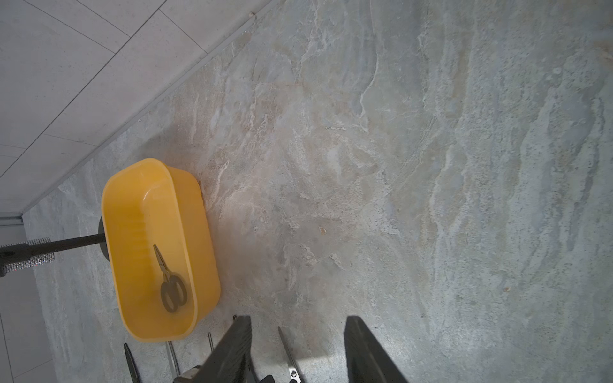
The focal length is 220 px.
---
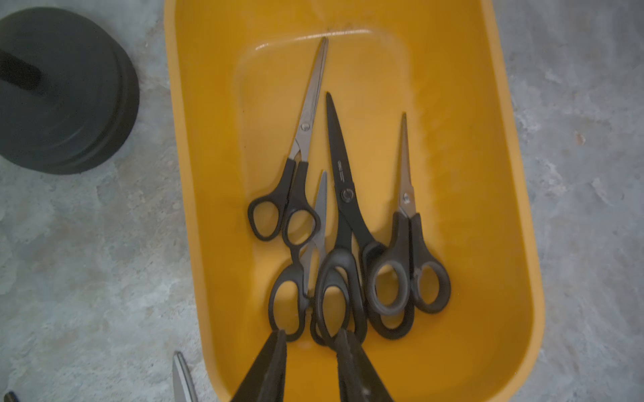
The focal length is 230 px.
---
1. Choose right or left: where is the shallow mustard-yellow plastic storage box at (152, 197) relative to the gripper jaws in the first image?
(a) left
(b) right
(a) left
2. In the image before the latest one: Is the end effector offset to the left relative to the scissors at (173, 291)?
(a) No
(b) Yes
(a) No
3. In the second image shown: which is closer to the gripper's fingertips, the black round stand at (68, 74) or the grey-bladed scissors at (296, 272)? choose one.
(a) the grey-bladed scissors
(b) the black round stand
(a) the grey-bladed scissors
